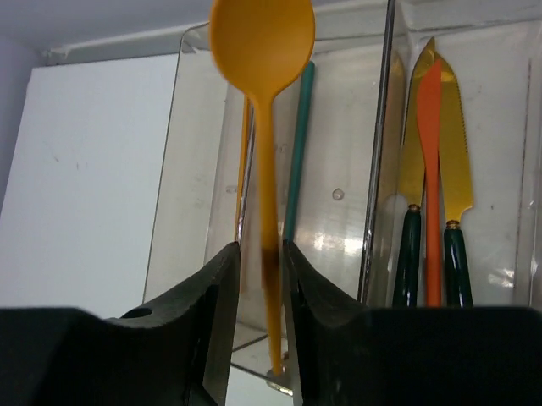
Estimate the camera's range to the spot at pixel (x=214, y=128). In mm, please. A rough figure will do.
307mm
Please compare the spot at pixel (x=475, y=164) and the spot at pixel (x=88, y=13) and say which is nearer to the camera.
The spot at pixel (x=475, y=164)
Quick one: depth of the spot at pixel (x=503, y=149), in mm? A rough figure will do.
189mm
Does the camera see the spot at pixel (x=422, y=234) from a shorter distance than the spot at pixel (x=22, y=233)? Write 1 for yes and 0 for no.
1
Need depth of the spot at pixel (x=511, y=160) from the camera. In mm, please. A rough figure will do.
186mm
